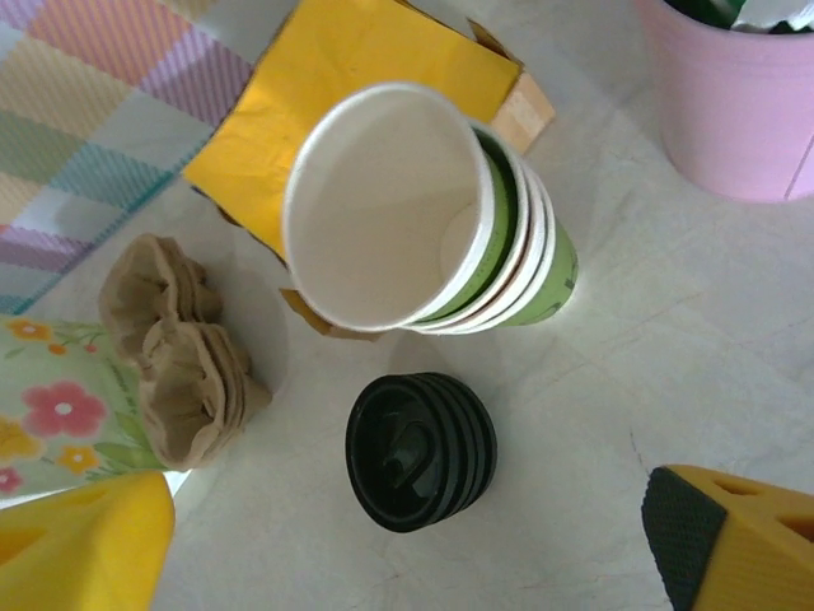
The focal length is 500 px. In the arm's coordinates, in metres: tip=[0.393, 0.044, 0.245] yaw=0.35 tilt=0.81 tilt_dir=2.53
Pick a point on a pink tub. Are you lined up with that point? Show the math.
Pink tub: at (738, 89)
Spot straight below the gripper: (613, 427)
Gap right in the image ≈ 0.068 m
Gap up in the image ≈ 0.117 m
Image right, in the arm's axes = (cos(yaw), sin(yaw)) = (cos(0.35), sin(0.35)) = (0.939, 0.343)
Image up, in the arm's axes = (-sin(yaw), cos(yaw)) = (-0.343, 0.939)
Move = gap right * image right + gap up * image up = 0.068 * (0.939, 0.343) + 0.117 * (-0.343, 0.939) = (0.024, 0.133) m
Goal = tip + move = (0.393, 0.044) + (0.024, 0.133) = (0.417, 0.177) m
Length of the move = sqrt(0.024^2 + 0.133^2) = 0.135 m
Lined up (within 0.02 m)? 0.135 >= 0.02, so no
